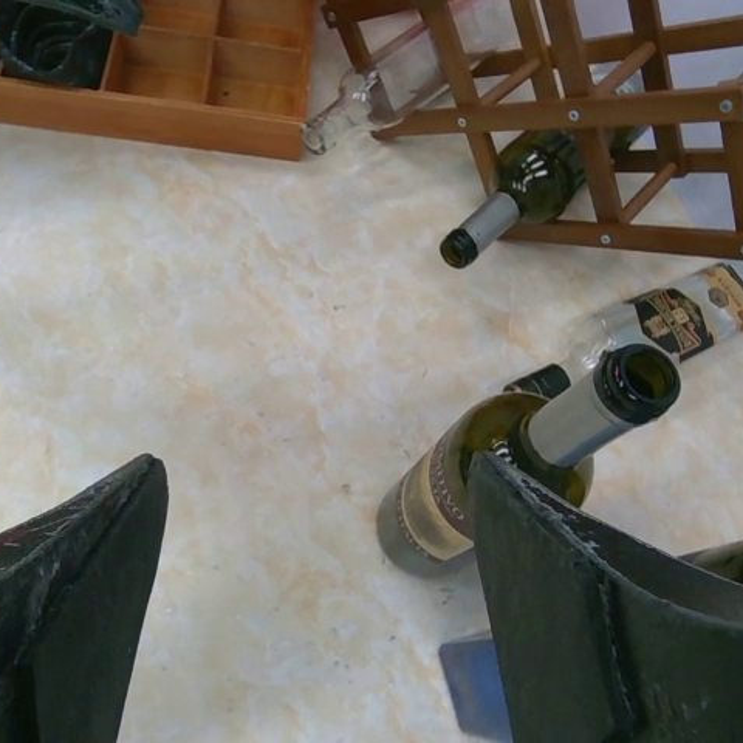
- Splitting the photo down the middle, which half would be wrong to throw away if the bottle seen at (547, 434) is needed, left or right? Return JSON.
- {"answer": "right"}
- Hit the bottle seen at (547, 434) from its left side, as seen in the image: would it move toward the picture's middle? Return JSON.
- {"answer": "no"}
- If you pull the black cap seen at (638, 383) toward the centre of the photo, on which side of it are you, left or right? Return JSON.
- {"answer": "left"}
